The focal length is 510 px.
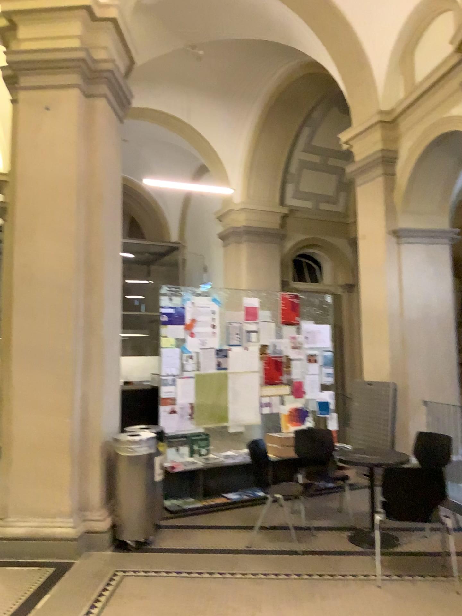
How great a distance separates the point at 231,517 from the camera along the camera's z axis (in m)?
4.85

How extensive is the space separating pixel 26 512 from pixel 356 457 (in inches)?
109

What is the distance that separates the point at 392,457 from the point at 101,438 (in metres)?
2.52

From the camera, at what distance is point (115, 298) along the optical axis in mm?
4910

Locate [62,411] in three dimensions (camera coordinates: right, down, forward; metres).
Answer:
(-1.41, 0.87, 4.26)

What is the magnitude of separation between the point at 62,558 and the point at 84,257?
2.45 metres

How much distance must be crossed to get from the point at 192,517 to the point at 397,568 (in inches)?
74.9

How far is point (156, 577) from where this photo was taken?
3.69m

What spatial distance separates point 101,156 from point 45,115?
1.86ft

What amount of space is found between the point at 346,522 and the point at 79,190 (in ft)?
12.4

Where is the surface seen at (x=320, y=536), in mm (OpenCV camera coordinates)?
(749, 1958, 4355)

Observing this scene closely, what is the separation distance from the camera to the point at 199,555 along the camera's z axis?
4.07 metres

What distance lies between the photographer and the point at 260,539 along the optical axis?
14.3 ft

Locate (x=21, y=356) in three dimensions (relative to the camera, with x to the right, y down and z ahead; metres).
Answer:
(-1.77, 0.42, 4.32)

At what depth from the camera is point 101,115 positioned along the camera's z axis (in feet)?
15.6

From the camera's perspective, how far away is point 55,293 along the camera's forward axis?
14.3 ft

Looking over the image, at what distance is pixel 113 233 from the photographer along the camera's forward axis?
192 inches

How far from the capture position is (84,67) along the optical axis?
15.0 feet
